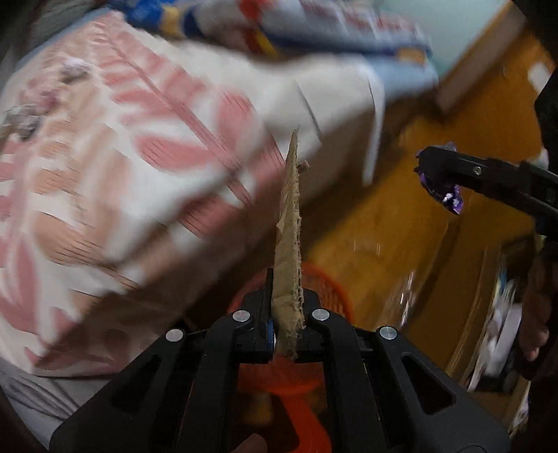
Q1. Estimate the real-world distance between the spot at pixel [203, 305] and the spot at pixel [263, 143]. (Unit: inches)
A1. 21 inches

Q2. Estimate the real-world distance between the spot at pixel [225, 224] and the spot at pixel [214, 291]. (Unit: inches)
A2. 19 inches

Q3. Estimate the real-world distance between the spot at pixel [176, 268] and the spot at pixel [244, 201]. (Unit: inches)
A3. 3 inches

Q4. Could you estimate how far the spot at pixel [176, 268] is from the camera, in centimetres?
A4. 15 centimetres

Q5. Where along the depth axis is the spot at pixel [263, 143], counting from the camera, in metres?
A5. 0.16 metres

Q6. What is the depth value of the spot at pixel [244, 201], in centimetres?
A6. 17 centimetres

